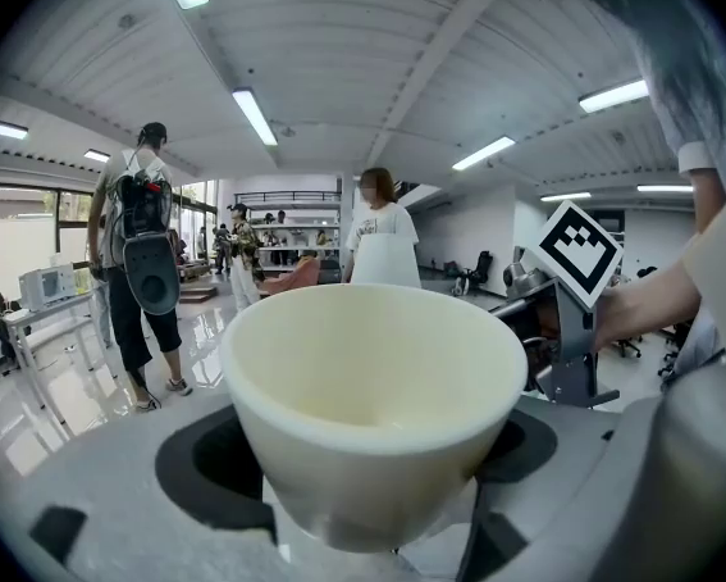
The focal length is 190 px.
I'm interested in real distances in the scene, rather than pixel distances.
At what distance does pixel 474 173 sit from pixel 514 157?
1059 mm

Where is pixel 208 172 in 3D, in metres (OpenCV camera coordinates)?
(-3.281, -2.525, 3.096)

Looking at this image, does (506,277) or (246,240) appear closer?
(506,277)

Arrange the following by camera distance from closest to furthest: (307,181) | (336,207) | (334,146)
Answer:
(334,146) < (336,207) < (307,181)

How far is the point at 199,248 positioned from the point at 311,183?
3.582 metres

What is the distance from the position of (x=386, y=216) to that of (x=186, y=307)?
3722 mm

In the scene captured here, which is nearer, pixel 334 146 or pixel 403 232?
pixel 403 232

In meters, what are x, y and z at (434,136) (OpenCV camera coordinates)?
(1.117, -2.442, 2.481)

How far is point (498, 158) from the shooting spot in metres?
2.546

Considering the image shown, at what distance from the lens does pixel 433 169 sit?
3.624 metres

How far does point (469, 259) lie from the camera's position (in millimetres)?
4875

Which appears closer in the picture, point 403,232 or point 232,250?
point 403,232

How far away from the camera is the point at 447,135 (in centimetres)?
238.6

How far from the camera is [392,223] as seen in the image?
113.7cm

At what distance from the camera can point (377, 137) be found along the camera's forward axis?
2.646 metres

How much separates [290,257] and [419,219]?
4438 millimetres

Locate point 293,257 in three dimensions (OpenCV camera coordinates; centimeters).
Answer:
(-138.4, -68.4, 373.5)

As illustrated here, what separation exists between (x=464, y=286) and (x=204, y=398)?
4.972 meters

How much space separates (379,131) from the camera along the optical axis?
2357 millimetres

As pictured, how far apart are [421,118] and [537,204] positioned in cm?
385.1

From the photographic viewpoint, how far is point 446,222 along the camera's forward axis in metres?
5.339

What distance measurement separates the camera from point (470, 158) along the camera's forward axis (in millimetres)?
2318

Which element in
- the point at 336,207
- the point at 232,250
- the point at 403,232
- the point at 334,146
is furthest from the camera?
the point at 336,207
